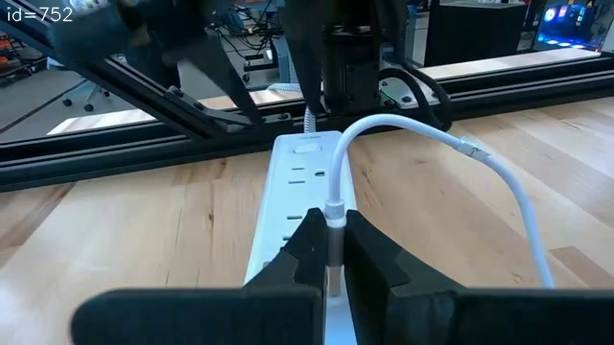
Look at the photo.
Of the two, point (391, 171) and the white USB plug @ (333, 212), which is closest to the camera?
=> white USB plug @ (333, 212)
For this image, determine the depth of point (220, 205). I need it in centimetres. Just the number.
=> 22.3
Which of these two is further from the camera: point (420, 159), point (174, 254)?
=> point (420, 159)
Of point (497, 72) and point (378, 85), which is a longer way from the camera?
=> point (497, 72)
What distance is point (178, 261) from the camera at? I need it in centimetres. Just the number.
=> 18.1
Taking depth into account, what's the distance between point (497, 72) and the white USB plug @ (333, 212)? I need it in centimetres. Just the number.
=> 35.7
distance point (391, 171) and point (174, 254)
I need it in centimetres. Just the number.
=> 16.3
